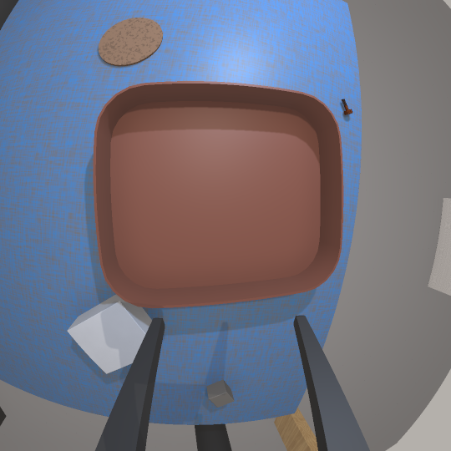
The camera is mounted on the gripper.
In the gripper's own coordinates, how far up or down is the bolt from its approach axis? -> 0.119 metres up
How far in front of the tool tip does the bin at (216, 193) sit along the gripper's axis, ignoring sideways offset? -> 0.176 metres
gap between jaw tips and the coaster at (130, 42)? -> 0.348 metres
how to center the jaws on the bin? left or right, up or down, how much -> 0.012 metres to the left and 0.004 metres up
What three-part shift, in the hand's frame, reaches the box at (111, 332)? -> 0.140 metres to the left, 0.118 metres down and 0.055 metres forward
